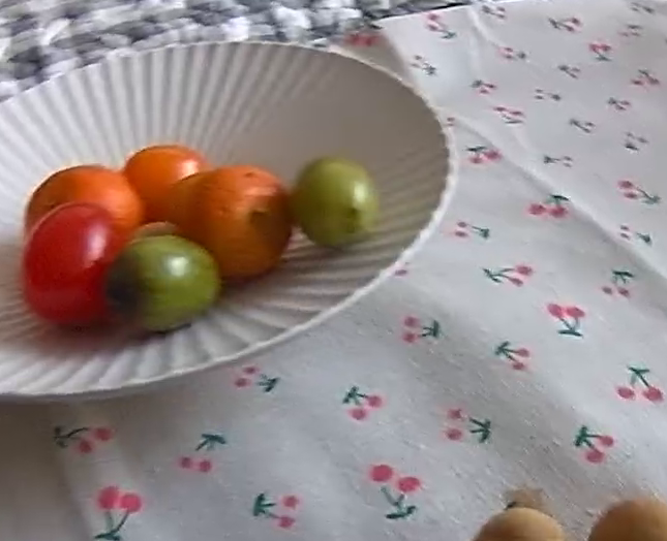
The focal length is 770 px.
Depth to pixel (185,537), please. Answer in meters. 0.193 m or so.
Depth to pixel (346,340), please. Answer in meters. 0.247 m or so.
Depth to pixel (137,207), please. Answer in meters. 0.261 m or so.
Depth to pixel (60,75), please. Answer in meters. 0.362 m or so.
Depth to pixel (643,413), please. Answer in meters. 0.211 m or so.
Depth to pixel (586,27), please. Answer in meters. 0.415 m or so.
